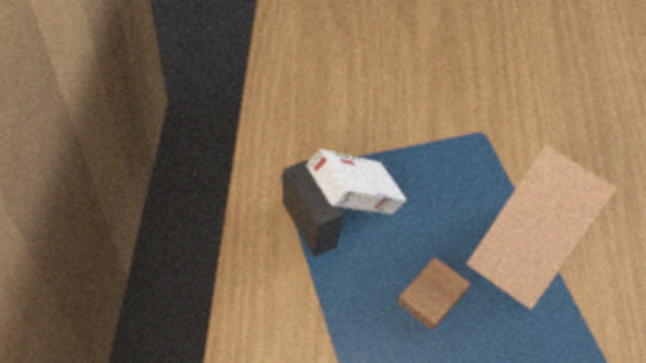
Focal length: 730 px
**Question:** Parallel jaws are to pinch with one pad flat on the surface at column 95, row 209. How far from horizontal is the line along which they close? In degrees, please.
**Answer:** 0°

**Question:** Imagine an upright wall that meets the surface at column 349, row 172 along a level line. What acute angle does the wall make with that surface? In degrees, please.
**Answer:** 49°

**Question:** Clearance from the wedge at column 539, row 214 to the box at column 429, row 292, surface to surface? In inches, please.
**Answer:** 1.1 inches

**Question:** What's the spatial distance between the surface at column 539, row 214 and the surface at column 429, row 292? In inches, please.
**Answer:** 5.9 inches

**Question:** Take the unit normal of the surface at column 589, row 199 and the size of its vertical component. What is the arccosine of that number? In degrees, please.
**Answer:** 48°

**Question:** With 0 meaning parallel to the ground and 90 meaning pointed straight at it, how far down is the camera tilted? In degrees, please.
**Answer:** 55°

